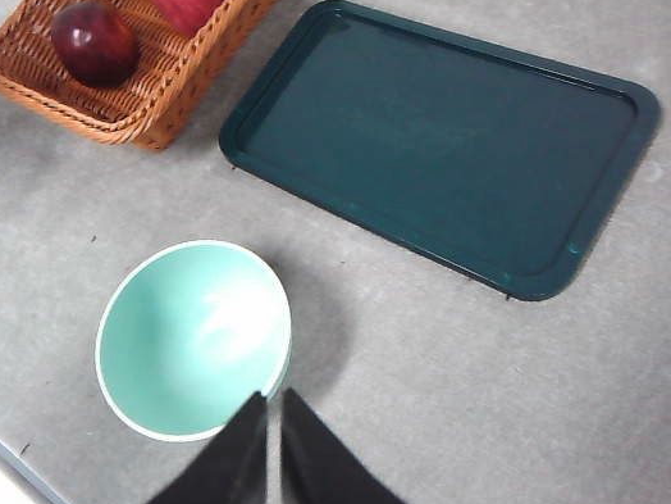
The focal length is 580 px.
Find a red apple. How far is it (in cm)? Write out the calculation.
Location: (95, 41)
Edge pixels: (64, 63), (126, 24)
Size in the image = sqrt((126 - 64)^2 + (63 - 24)^2) = 73 px
Real size: about 5.8 cm
Distance = focal length * real size / size in the image = 580 * 5.8 / 73 = 46.1 cm
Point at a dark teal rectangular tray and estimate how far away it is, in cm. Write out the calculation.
Location: (487, 157)
Edge pixels: (276, 53), (611, 207)
Size in the image = sqrt((611 - 276)^2 + (207 - 53)^2) = 369 px
Real size: about 26.8 cm
Distance = focal length * real size / size in the image = 580 * 26.8 / 369 = 42.1 cm
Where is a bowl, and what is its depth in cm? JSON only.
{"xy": [194, 328], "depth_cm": 39.3}
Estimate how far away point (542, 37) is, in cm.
41.2
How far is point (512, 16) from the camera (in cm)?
42.7
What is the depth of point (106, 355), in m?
0.350
